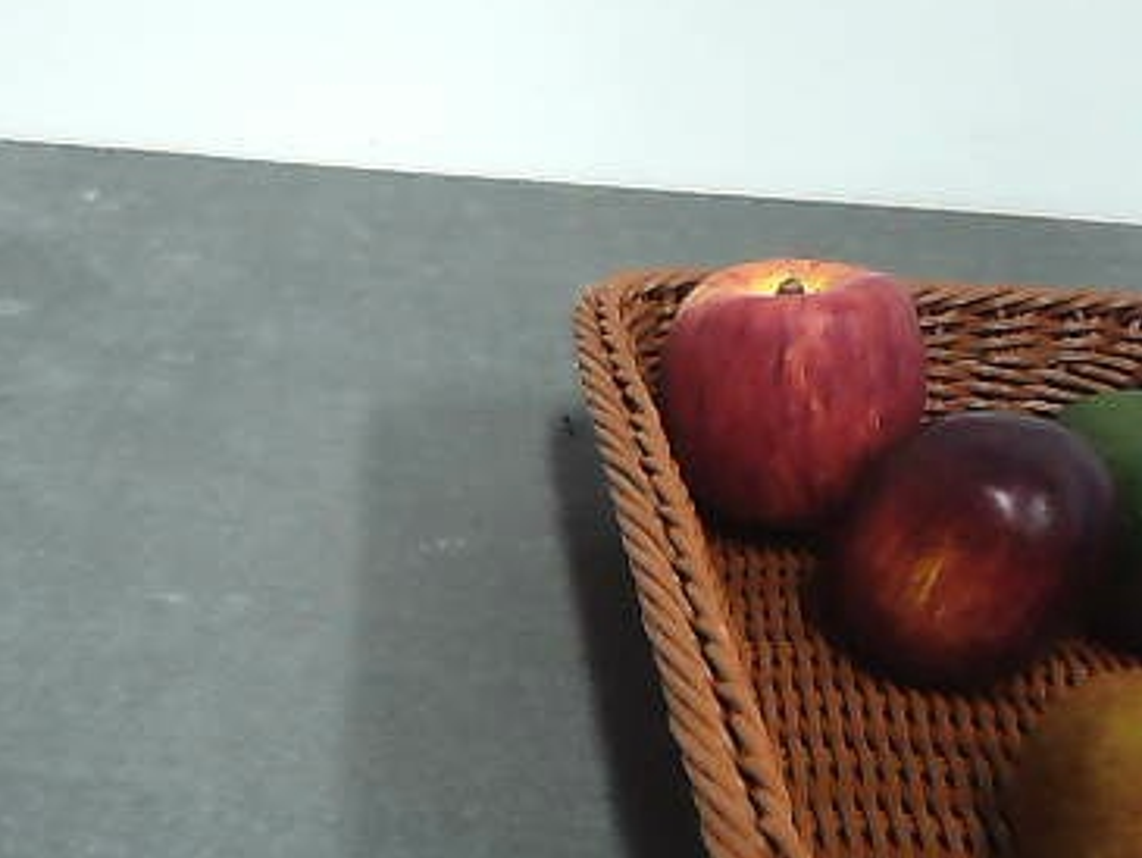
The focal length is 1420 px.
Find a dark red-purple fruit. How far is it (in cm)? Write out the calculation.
Position in the image: (968, 543)
Edges: (891, 676), (1050, 421)
Span in pixels = sqrt((1050 - 891)^2 + (676 - 421)^2) = 301 px
Real span: about 6.8 cm
Distance = focal length * real span / span in pixels = 1420 * 6.8 / 301 = 32.1 cm
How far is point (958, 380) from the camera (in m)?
0.43
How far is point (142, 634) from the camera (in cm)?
36.1
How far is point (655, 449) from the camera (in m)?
0.33
